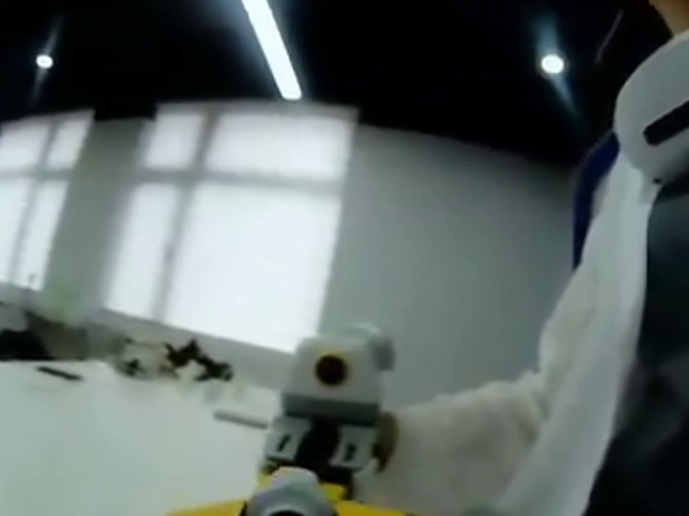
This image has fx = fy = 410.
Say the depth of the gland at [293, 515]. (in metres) The gland at [293, 515] sits about 0.09 m away.
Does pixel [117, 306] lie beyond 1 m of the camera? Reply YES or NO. YES
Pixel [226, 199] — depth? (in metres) 2.68 m, roughly.
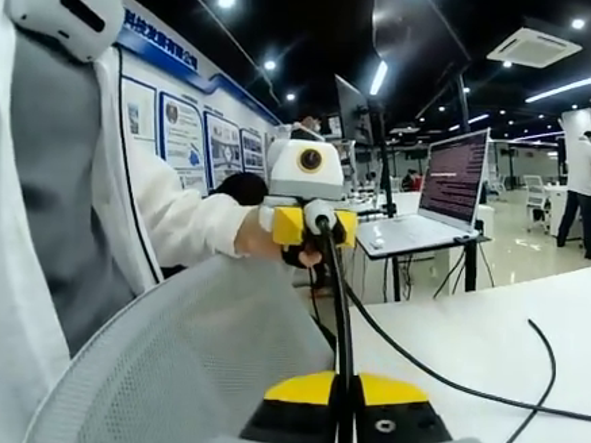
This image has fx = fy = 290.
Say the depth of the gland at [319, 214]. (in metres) The gland at [319, 214] sits about 0.19 m away.
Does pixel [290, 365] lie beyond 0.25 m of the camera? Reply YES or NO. YES
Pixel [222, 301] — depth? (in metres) 0.32 m, roughly.
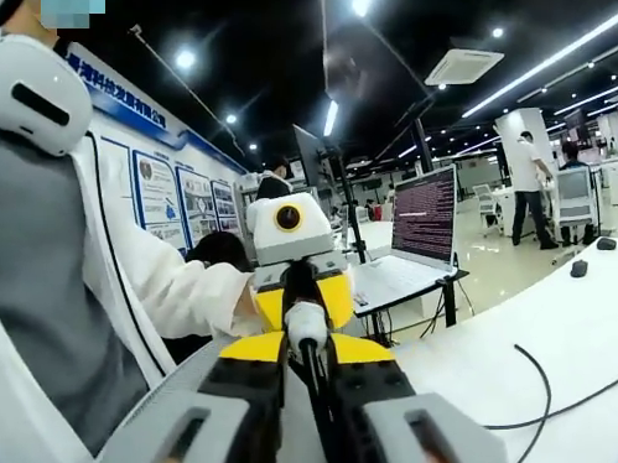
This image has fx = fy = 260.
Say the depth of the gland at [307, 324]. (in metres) The gland at [307, 324] sits about 0.12 m away.
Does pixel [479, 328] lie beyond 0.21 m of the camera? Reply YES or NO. YES
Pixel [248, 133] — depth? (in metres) 3.98 m, roughly.
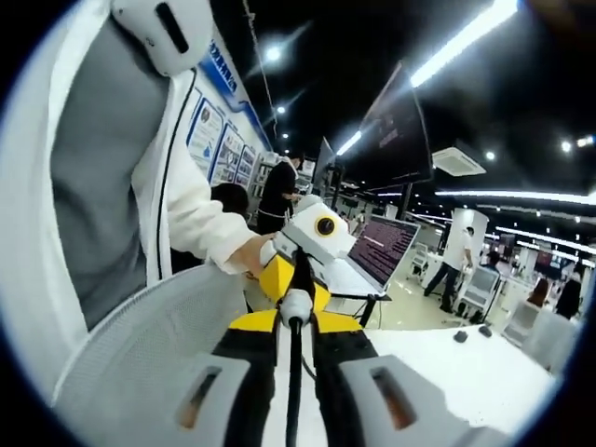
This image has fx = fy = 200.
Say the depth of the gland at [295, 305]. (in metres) The gland at [295, 305] sits about 0.12 m away.
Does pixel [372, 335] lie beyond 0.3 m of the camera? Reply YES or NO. YES
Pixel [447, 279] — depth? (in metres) 2.65 m, roughly.
